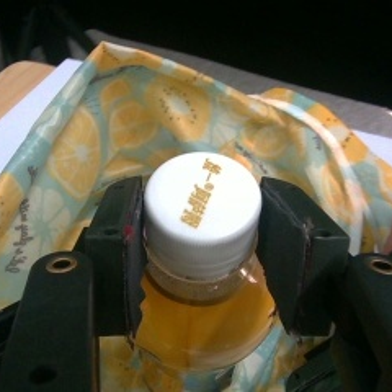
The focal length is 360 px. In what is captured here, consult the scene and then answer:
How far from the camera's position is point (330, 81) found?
3.772ft

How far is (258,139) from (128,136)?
89mm

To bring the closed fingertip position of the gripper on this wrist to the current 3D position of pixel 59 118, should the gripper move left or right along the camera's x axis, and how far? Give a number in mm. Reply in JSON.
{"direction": "left", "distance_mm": 62}

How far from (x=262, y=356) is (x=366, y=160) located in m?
0.14

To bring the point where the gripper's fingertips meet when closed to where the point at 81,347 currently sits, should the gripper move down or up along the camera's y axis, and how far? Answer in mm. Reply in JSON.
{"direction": "down", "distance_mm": 20}

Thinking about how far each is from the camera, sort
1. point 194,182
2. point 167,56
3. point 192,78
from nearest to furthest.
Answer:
point 194,182 → point 192,78 → point 167,56

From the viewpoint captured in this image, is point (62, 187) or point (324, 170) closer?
point (62, 187)

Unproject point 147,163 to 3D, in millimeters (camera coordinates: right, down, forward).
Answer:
(-35, -23, 254)

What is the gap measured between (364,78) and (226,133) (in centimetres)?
104.2

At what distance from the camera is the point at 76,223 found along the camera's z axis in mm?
180

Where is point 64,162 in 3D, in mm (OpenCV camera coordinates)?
(-64, -16, 169)

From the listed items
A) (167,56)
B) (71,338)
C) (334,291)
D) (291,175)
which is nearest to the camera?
(71,338)

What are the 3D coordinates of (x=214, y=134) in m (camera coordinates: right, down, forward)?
(0.012, -0.040, 0.233)

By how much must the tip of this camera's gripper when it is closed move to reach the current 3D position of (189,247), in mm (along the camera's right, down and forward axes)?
(-2, 10, -27)

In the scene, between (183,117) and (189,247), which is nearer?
(189,247)

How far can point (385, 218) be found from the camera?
228 mm

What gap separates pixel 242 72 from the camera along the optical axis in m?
1.45

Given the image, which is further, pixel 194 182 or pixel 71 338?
pixel 194 182

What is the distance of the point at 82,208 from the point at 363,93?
116.9 centimetres

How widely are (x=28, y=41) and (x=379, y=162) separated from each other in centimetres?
130.1

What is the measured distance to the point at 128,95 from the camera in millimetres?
216

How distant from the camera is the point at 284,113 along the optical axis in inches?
9.33

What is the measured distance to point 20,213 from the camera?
14.6 cm

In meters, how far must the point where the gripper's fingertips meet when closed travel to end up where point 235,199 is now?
0.02

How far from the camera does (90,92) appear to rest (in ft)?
0.59

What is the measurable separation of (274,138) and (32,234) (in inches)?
6.55

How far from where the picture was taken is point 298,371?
19.4 centimetres
